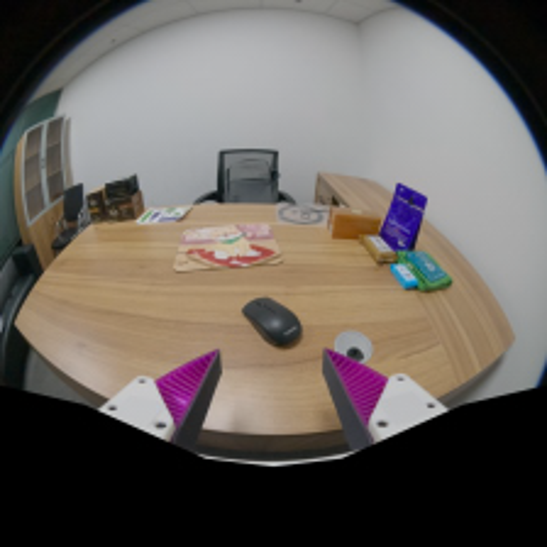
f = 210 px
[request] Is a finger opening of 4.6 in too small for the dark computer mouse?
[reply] No
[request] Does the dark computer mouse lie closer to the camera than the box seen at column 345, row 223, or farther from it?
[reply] closer
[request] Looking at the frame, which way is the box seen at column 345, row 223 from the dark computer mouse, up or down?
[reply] up
